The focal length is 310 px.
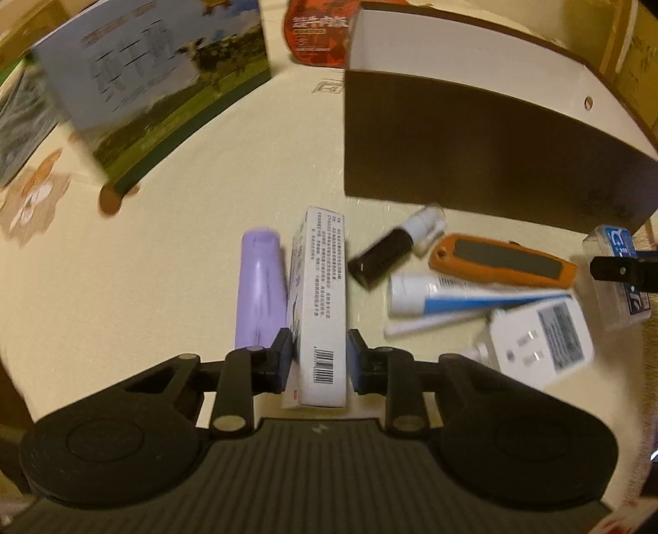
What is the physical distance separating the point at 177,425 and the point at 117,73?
30.8 cm

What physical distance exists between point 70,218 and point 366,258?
0.348m

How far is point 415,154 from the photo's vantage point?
0.680 ft

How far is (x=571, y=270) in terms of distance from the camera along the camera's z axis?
20.2 cm

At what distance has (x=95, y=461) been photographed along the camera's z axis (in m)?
0.038

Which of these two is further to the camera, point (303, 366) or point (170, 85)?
point (170, 85)

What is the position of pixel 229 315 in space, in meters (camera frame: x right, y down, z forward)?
(-0.066, 0.040, 0.216)

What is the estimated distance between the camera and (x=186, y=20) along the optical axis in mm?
228

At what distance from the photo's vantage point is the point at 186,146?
0.320 m

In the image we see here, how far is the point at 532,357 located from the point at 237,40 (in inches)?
17.23

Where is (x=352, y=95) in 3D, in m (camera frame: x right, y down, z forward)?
(0.021, -0.105, 0.174)

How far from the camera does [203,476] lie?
0.043 metres

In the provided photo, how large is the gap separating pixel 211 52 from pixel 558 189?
38.6 centimetres

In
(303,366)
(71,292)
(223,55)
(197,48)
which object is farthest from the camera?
(223,55)

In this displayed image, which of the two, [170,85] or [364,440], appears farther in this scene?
[170,85]

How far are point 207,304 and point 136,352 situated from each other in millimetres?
72

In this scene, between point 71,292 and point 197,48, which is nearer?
point 71,292

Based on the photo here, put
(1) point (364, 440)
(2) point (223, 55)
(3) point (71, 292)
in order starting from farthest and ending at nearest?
1. (2) point (223, 55)
2. (3) point (71, 292)
3. (1) point (364, 440)

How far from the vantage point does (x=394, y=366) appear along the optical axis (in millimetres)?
90

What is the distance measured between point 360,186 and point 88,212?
308 mm

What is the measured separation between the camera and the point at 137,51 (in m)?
0.208

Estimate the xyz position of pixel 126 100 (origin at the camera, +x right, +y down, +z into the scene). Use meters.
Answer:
(-0.193, -0.161, 0.232)

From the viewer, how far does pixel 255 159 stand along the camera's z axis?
0.973 ft
